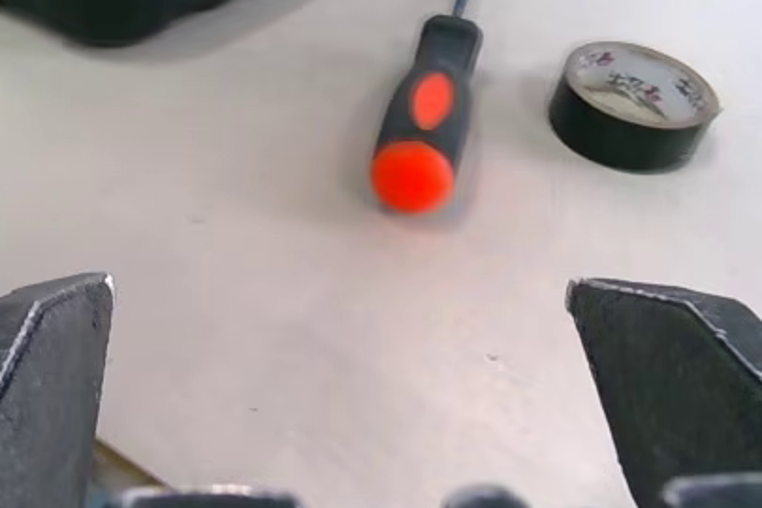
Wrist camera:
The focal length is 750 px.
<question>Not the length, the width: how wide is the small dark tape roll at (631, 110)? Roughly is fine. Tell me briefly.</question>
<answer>Roughly 5 cm.</answer>
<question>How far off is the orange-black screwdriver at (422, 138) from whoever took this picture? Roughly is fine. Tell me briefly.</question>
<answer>The orange-black screwdriver at (422, 138) sits about 22 cm away.</answer>
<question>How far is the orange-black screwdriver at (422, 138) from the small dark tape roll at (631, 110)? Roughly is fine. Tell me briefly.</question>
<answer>8 cm or so.</answer>
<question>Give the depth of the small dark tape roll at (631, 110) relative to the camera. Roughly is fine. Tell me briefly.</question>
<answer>Maybe 25 cm.</answer>
